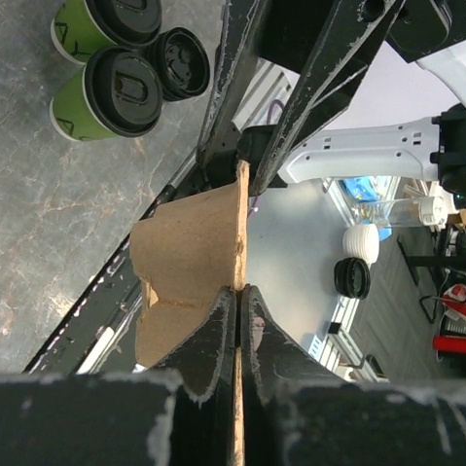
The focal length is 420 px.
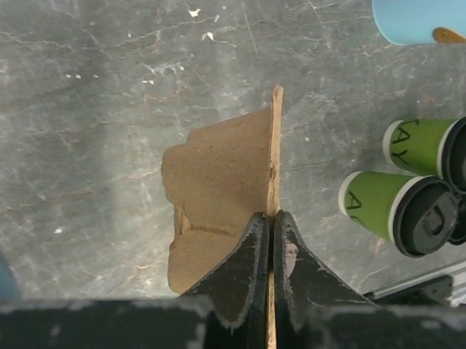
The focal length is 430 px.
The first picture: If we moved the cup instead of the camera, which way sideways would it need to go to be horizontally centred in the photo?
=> Right
